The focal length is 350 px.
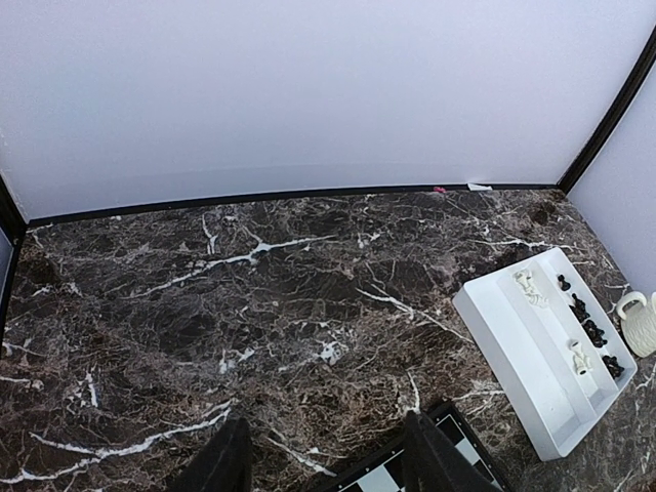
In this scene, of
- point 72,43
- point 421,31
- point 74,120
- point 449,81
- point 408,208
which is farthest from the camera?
point 408,208

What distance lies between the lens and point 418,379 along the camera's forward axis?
0.375 m

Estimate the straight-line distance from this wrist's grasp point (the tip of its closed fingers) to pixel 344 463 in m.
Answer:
0.266

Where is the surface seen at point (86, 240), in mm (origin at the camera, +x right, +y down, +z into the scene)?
(-317, -10, 408)

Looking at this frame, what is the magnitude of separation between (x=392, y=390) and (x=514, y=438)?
6.86 inches

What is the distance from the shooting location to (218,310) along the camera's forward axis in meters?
0.388

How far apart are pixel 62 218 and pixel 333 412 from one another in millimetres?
455

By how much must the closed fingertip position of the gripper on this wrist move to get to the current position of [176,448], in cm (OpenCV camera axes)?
(-14.0, 14.0, 19.0)

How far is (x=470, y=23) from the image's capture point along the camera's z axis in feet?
1.289

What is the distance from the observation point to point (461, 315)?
1.443ft

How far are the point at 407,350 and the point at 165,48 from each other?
450mm

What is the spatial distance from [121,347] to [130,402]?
0.208 feet

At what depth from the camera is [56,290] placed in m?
0.354

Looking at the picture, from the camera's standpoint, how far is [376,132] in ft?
1.693

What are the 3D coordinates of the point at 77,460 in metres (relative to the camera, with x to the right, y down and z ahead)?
(-0.239, 0.211, 0.246)

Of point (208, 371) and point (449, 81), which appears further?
point (449, 81)

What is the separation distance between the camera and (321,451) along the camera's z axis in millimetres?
309

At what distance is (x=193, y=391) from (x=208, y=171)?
0.992ft

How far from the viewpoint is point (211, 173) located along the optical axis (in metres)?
0.487

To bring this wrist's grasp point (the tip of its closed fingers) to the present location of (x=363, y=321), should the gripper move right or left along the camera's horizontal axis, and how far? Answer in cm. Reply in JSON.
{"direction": "right", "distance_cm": 5.0}

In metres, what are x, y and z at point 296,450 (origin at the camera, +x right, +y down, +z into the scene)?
(-0.022, 0.199, 0.306)

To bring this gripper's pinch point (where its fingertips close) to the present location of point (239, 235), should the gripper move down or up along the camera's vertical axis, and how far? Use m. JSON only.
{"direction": "up", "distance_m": 0.070}

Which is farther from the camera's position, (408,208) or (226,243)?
(408,208)

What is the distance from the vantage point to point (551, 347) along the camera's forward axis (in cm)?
40.2

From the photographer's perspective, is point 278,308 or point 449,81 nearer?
point 278,308

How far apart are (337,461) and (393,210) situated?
37.7 cm

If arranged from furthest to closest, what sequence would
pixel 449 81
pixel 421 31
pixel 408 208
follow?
pixel 408 208
pixel 449 81
pixel 421 31
